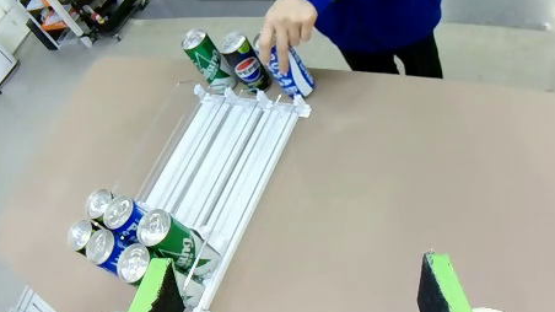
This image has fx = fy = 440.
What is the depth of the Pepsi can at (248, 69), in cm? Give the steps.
Physical size ≈ 11.9 cm
Endpoints: (227, 34), (261, 90)
Size in the image = √((261 - 227)² + (90 - 34)²) = 66 px
Distance = focal length × physical size / size in the image = 440 × 11.9 / 66 = 79.3 cm
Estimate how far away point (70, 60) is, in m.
2.895
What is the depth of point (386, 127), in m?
0.669
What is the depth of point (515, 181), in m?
0.546
